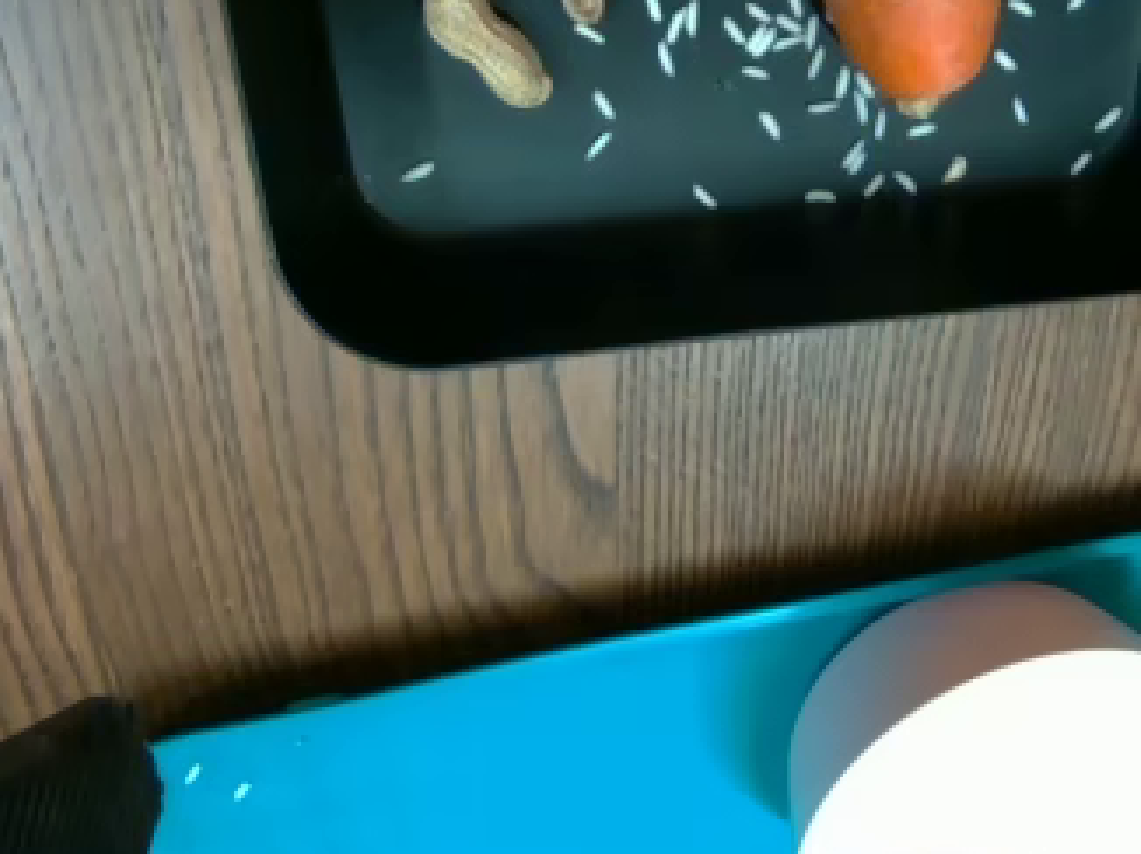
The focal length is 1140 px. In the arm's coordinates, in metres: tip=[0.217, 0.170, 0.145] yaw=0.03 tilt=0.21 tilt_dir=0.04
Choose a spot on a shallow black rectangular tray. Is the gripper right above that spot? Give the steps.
Shallow black rectangular tray: pixel (540, 257)
Going straight down, the gripper lands at: (534, 205)
Error right in the picture: about 0.001 m
Error up in the picture: about -0.009 m
Picture right, in the arm's axes = (cos(yaw), sin(yaw)) = (cos(0.03), sin(0.03)) = (1.000, 0.030)
Picture up, in the arm's axes = (-sin(yaw), cos(yaw)) = (-0.030, 1.000)
Move = error right * picture right + error up * picture up = 0.001 * (1.000, 0.030) + (-0.009) * (-0.030, 1.000) = (0.001, -0.009) m
Goal = tip + move = (0.217, 0.170) + (0.001, -0.009) = (0.218, 0.161) m
Distance to move = sqrt(0.001^2 + (-0.009)^2) = 0.009 m
Lined up (within 0.02 m)? 0.009 < 0.02, so yes
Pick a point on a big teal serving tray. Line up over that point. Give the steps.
Big teal serving tray: pixel (502, 824)
Going straight down, the gripper lands at: (534, 205)
Error right in the picture: about -0.018 m
Error up in the picture: about -0.171 m
Picture right, in the arm's axes = (cos(yaw), sin(yaw)) = (cos(0.03), sin(0.03)) = (1.000, 0.030)
Picture up, in the arm's axes = (-sin(yaw), cos(yaw)) = (-0.030, 1.000)
Move = error right * picture right + error up * picture up = -0.018 * (1.000, 0.030) + (-0.171) * (-0.030, 1.000) = (-0.013, -0.172) m
Goal = tip + move = (0.217, 0.170) + (-0.013, -0.172) = (0.204, -0.002) m
Distance to move = sqrt((-0.013)^2 + (-0.172)^2) = 0.172 m
Lined up to begin with (within 0.02 m)? 0.172 >= 0.02, so no
